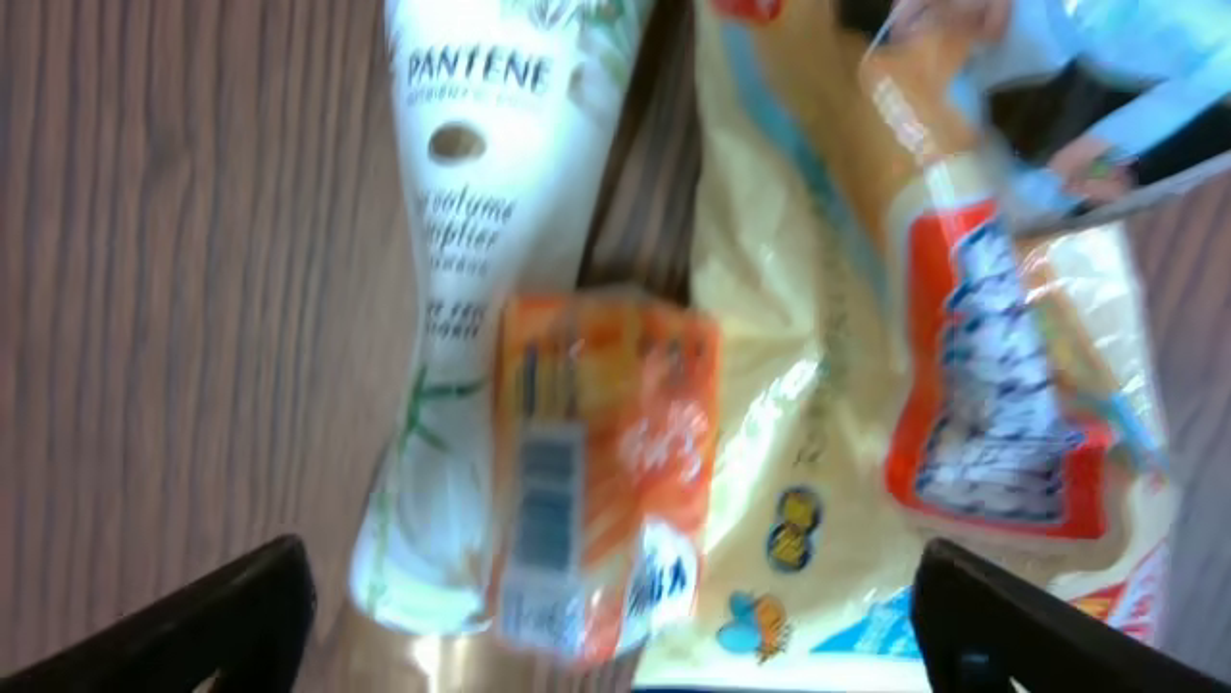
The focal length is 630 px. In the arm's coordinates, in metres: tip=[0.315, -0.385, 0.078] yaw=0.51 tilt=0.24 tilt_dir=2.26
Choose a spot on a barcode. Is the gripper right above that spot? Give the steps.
Barcode: at (549, 472)
Spot straight below the gripper: (616, 490)
Gap right in the picture ≈ -0.012 m
Gap up in the picture ≈ 0.005 m
Picture right, in the arm's axes = (cos(yaw), sin(yaw)) = (cos(0.51), sin(0.51)) = (0.873, 0.488)
Picture up, in the arm's axes = (-sin(yaw), cos(yaw)) = (-0.488, 0.873)
Move = gap right × picture right + gap up × picture up = -0.012 × (0.873, 0.488) + 0.005 × (-0.488, 0.873) = (-0.013, -0.001) m
Target = tip + move = (0.315, -0.385) + (-0.013, -0.001) = (0.302, -0.386) m
Length of the move = √((-0.013)² + (-0.001)²) = 0.013 m
Lined up (within 0.02 m)? 0.013 < 0.02, so yes
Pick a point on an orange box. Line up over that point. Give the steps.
Orange box: at (645, 462)
Spot straight below the gripper: (616, 490)
Gap right in the picture ≈ 0.006 m
Gap up in the picture ≈ 0.002 m
Picture right, in the arm's axes = (cos(yaw), sin(yaw)) = (cos(0.51), sin(0.51)) = (0.873, 0.488)
Picture up, in the arm's axes = (-sin(yaw), cos(yaw)) = (-0.488, 0.873)
Move = gap right × picture right + gap up × picture up = 0.006 × (0.873, 0.488) + 0.002 × (-0.488, 0.873) = (0.004, 0.005) m
Target = tip + move = (0.315, -0.385) + (0.004, 0.005) = (0.319, -0.380) m
Length of the move = √(0.004² + 0.005²) = 0.006 m
Lined up before moving (within 0.02 m)? 0.006 < 0.02, so yes
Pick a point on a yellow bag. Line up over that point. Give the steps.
Yellow bag: at (847, 387)
Spot straight below the gripper: (616, 490)
Gap right in the picture ≈ 0.055 m
Gap up in the picture ≈ 0.014 m
Picture right, in the arm's axes = (cos(yaw), sin(yaw)) = (cos(0.51), sin(0.51)) = (0.873, 0.488)
Picture up, in the arm's axes = (-sin(yaw), cos(yaw)) = (-0.488, 0.873)
Move = gap right × picture right + gap up × picture up = 0.055 × (0.873, 0.488) + 0.014 × (-0.488, 0.873) = (0.041, 0.039) m
Target = tip + move = (0.315, -0.385) + (0.041, 0.039) = (0.356, -0.346) m
Length of the move = √(0.041² + 0.039²) = 0.057 m
Lined up before moving (within 0.02 m)? 0.057 ≥ 0.02, so no
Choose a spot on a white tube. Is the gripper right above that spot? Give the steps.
White tube: at (472, 231)
Spot straight below the gripper: (616, 490)
Gap right in the picture ≈ -0.029 m
Gap up in the picture ≈ 0.051 m
Picture right, in the arm's axes = (cos(yaw), sin(yaw)) = (cos(0.51), sin(0.51)) = (0.873, 0.488)
Picture up, in the arm's axes = (-sin(yaw), cos(yaw)) = (-0.488, 0.873)
Move = gap right × picture right + gap up × picture up = -0.029 × (0.873, 0.488) + 0.051 × (-0.488, 0.873) = (-0.050, 0.030) m
Target = tip + move = (0.315, -0.385) + (-0.050, 0.030) = (0.265, -0.355) m
Length of the move = √((-0.050)² + 0.030²) = 0.058 m
Lined up (within 0.02 m)? 0.058 ≥ 0.02, so no
